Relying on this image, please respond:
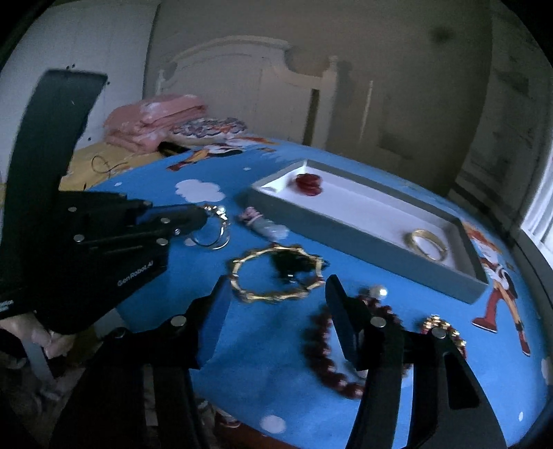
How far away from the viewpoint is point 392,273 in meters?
0.19

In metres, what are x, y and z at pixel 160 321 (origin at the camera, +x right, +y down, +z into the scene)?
(-0.080, 0.063, 0.120)

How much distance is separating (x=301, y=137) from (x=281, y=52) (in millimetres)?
505

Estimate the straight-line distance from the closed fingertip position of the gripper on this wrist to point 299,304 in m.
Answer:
0.03

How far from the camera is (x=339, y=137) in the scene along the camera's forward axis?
0.95 m

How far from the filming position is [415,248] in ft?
0.71

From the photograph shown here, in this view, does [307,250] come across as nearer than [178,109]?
Yes

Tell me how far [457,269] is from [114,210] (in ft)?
1.20

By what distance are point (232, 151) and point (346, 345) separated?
457 mm

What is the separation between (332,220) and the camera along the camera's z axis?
0.20 meters

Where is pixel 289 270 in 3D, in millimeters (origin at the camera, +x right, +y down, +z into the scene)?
(9, 35, 174)

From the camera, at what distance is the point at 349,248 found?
0.663ft

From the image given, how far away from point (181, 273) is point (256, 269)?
63 millimetres

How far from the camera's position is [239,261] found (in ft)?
0.58

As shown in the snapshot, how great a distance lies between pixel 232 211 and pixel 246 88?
1.12 meters

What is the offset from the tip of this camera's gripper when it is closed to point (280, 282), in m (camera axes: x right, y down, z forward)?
(0.000, 0.007, 0.038)

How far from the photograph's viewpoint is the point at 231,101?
1110mm

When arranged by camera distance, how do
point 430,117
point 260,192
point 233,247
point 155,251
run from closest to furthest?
point 155,251, point 233,247, point 260,192, point 430,117

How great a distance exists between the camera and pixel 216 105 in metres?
1.16

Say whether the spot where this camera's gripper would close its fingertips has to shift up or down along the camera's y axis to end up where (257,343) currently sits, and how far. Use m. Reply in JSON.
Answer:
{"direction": "down", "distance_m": 0.037}

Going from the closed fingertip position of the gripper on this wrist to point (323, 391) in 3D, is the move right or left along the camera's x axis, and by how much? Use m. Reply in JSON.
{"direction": "right", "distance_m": 0.025}

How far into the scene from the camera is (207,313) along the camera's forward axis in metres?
0.08

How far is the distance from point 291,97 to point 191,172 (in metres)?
0.87

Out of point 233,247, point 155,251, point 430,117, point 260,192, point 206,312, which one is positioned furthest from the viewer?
point 430,117

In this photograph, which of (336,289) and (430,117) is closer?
(336,289)

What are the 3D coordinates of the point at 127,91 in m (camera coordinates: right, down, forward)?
(-1.528, -1.389, 1.404)

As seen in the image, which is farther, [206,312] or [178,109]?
[178,109]
